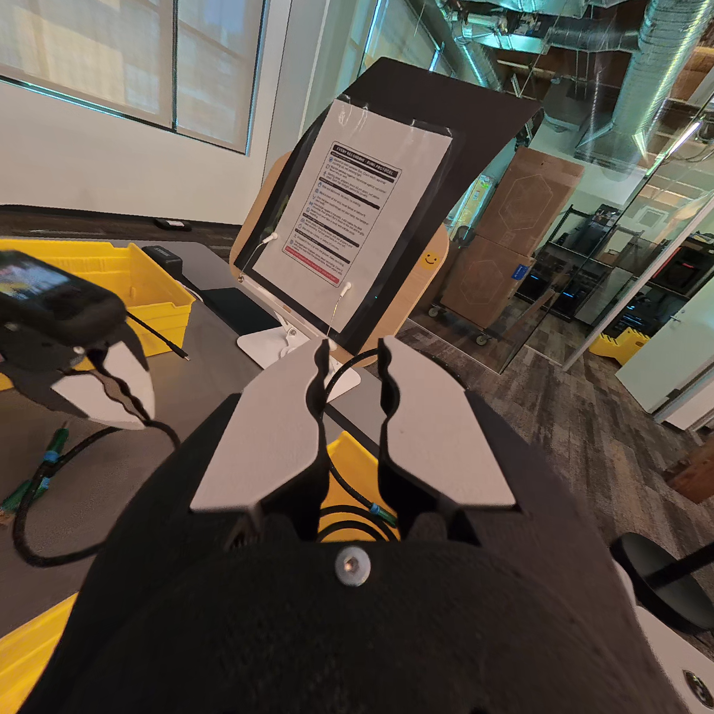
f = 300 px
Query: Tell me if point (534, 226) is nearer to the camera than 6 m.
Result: yes
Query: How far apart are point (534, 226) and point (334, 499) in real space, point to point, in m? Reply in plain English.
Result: 2.93 m
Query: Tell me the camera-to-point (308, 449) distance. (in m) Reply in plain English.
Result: About 0.08 m from the camera.
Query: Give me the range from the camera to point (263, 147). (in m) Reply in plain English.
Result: 3.16 m, roughly.
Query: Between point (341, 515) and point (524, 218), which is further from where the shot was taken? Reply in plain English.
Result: Point (524, 218) is the farther one.
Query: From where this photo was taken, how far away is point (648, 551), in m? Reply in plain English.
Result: 1.44 m, roughly.
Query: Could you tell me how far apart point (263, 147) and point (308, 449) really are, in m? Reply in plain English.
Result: Approximately 3.93 m.
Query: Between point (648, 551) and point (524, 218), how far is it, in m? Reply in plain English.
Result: It's about 2.38 m.
